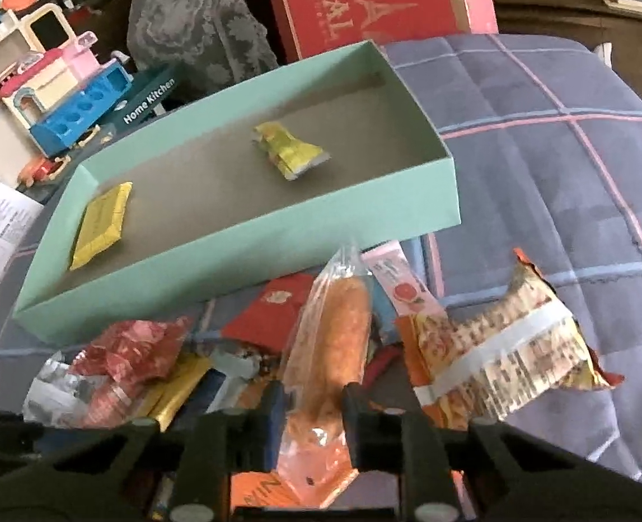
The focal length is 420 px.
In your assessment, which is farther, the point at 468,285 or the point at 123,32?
the point at 123,32

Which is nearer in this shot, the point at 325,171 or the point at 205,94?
the point at 325,171

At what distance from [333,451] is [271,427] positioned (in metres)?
0.039

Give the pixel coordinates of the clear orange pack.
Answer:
[331, 354]

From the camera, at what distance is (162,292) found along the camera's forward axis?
296 millimetres

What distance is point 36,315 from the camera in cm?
29.8

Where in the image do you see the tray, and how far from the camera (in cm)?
(241, 259), 28.2 cm

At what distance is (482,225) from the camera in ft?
0.888

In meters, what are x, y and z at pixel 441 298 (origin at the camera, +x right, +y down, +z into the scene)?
(0.074, 0.022, 0.247)

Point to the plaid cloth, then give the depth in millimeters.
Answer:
(577, 175), 271 millimeters

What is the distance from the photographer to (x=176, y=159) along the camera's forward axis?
461 mm

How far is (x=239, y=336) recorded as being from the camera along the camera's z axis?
0.245 meters

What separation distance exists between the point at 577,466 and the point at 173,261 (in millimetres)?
264

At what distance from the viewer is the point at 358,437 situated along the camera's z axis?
0.305 feet

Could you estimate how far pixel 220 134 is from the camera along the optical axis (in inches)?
17.87

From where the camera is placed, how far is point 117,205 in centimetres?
41.3

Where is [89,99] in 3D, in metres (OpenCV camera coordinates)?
(-0.569, -0.412, 0.868)

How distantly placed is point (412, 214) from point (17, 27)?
3.569 feet

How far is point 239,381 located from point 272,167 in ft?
0.726

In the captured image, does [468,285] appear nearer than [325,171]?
Yes
